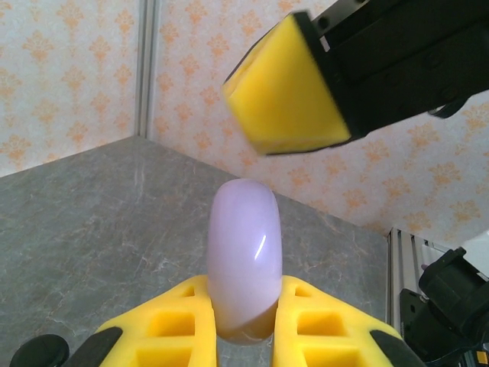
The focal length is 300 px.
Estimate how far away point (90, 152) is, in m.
0.710
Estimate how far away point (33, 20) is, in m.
0.537
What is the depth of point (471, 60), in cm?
11.0
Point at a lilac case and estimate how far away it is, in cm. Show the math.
Position in the image: (244, 252)
Edges: (244, 179), (244, 343)
Span in the image = 343 - 179 = 164 px
Actual span ≈ 4.3 cm
Distance from the camera = focal length * actual span / span in the image = 300 * 4.3 / 164 = 7.9 cm
